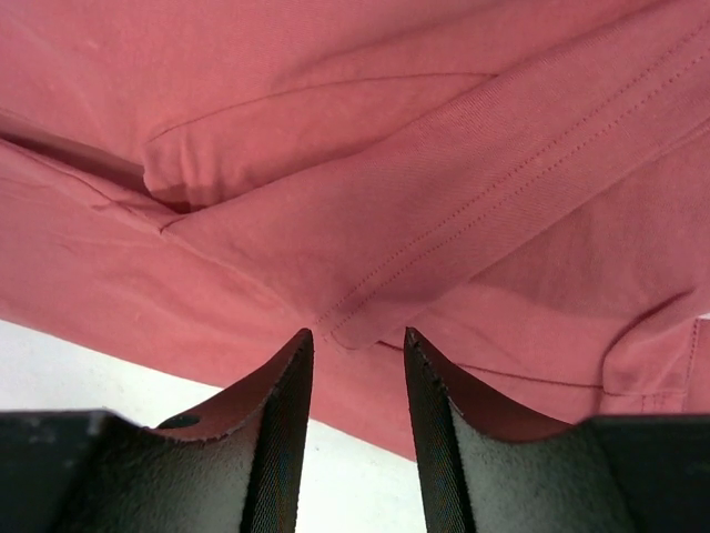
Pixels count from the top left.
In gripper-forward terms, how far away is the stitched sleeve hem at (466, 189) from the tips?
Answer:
44 mm ahead.
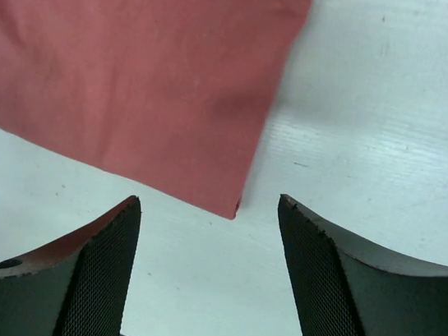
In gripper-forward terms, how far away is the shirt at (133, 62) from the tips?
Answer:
117 mm ahead.
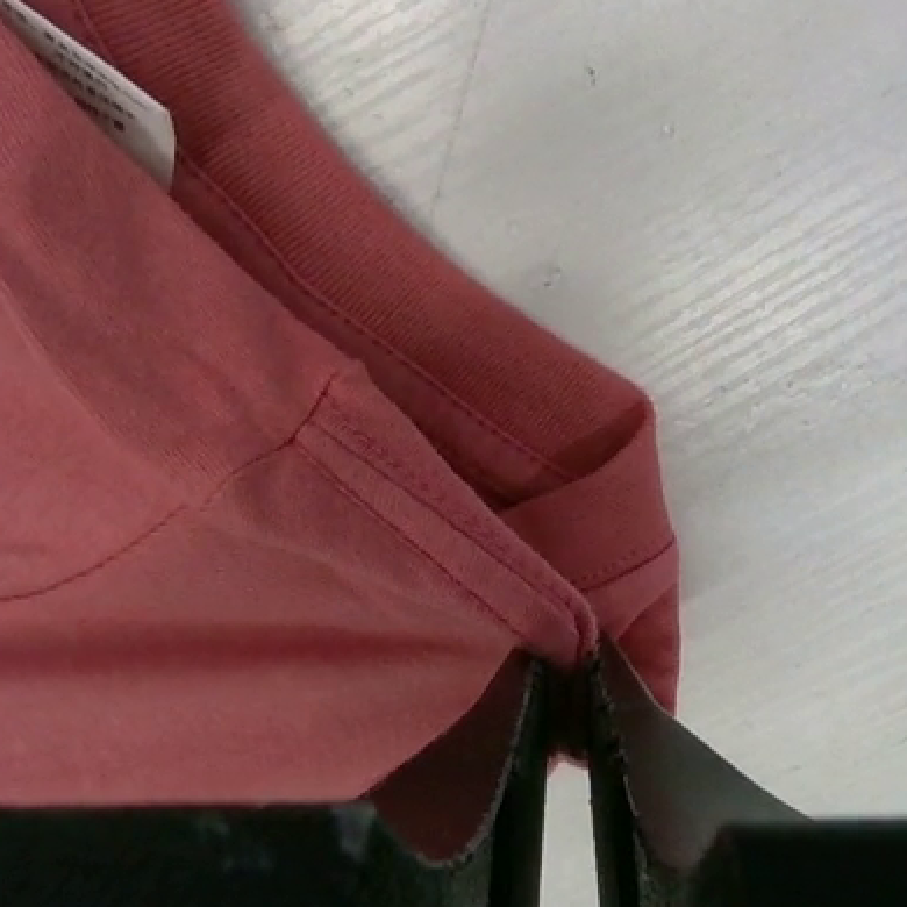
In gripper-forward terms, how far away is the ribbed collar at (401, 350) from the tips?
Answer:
35 mm ahead.
